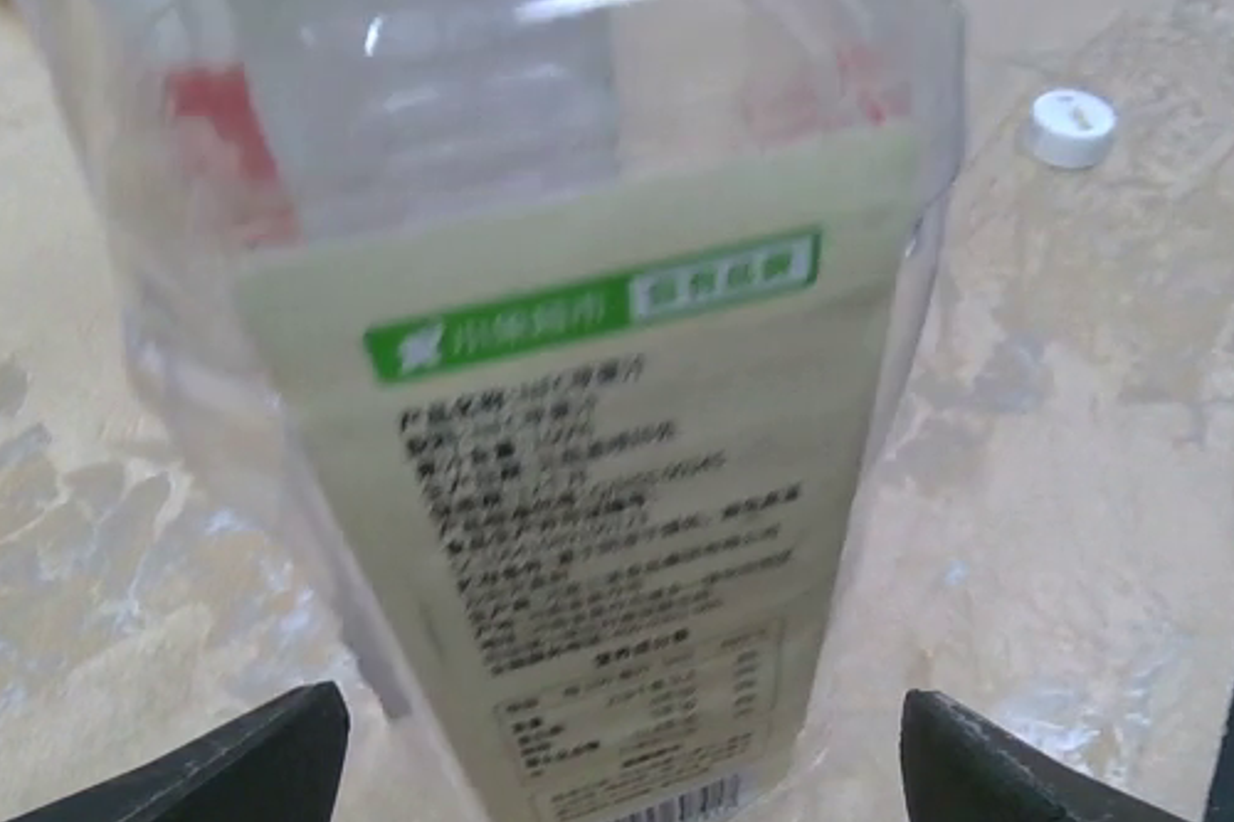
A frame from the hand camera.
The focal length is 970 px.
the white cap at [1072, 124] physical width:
2.9 cm
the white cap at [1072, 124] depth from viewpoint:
33.3 cm
